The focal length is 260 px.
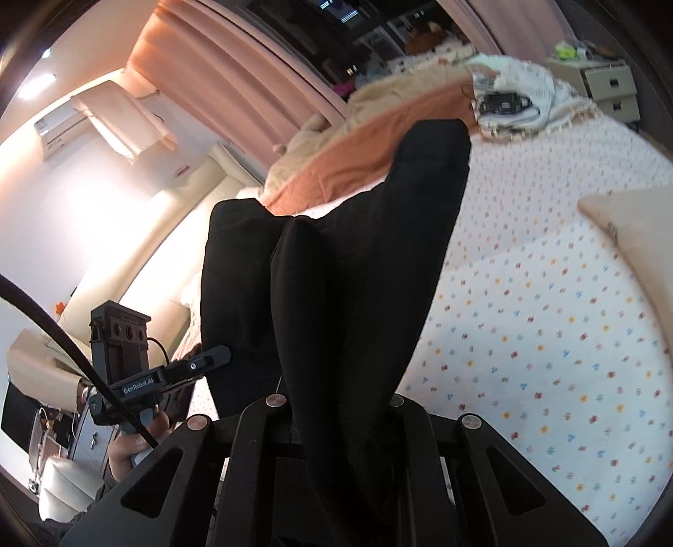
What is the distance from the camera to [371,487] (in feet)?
0.215

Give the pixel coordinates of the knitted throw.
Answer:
[526,97]

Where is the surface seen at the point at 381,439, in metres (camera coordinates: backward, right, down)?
(-0.071, 0.016, 0.049)

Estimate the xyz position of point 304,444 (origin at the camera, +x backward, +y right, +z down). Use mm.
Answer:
(-70, -8, 50)

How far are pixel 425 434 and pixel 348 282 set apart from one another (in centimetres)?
5.4

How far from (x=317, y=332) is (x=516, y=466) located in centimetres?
7.3

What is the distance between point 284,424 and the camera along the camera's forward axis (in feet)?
0.248

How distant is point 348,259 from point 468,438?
0.070 meters

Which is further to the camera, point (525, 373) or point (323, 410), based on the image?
point (525, 373)

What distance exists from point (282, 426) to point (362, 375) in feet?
0.101

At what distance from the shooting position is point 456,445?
0.061 metres

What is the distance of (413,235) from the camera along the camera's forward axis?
7.2 cm

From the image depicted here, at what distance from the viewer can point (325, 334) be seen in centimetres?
8.2

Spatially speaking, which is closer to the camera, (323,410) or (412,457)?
(412,457)

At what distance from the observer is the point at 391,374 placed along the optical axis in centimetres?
7.2

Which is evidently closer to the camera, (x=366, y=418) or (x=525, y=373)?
(x=366, y=418)

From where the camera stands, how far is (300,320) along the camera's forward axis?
0.266ft

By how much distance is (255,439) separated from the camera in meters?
0.061
